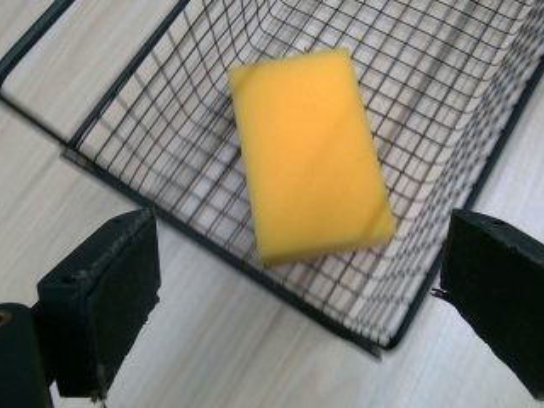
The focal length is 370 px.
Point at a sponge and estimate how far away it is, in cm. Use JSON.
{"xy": [308, 153], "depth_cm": 18.5}
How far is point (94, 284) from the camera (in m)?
0.07
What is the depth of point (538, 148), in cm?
22.1
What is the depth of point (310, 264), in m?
0.21
